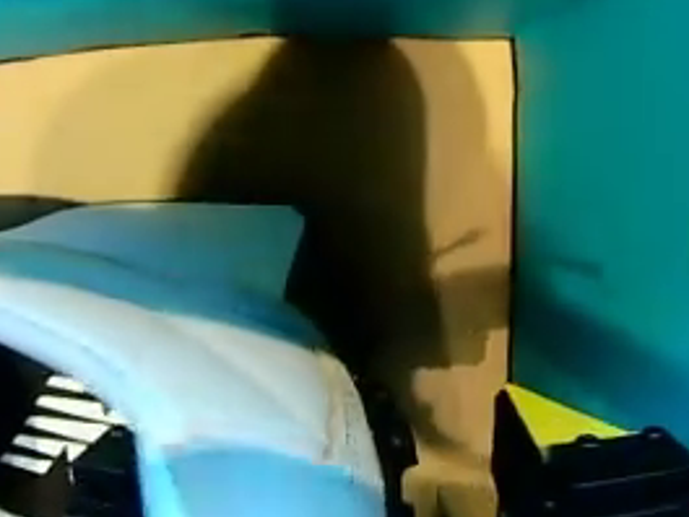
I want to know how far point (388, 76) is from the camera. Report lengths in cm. 15.1
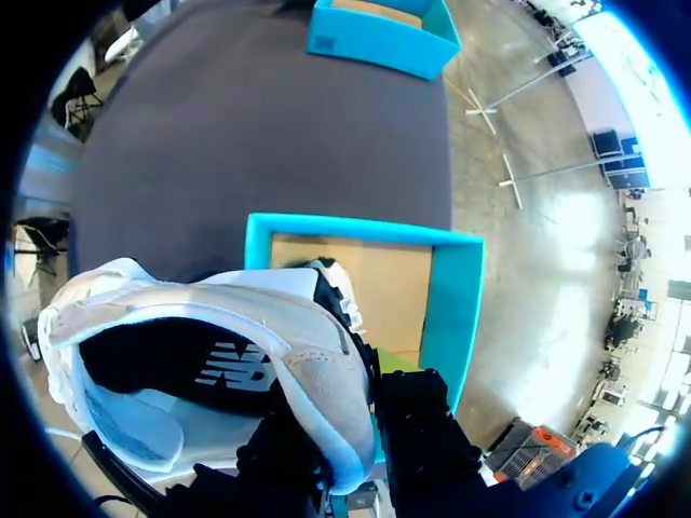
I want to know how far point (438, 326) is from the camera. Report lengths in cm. 37.2
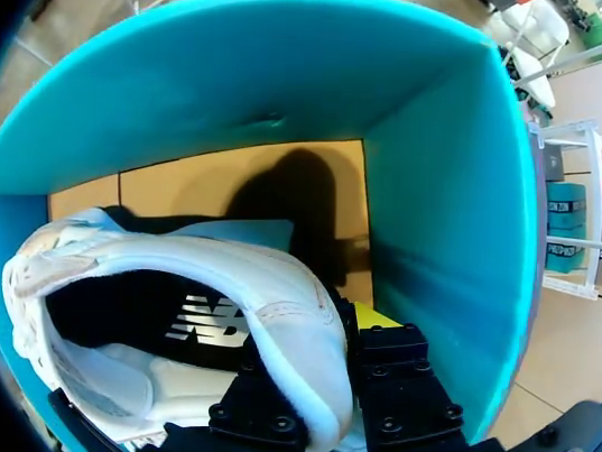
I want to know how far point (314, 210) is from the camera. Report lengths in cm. 17.6
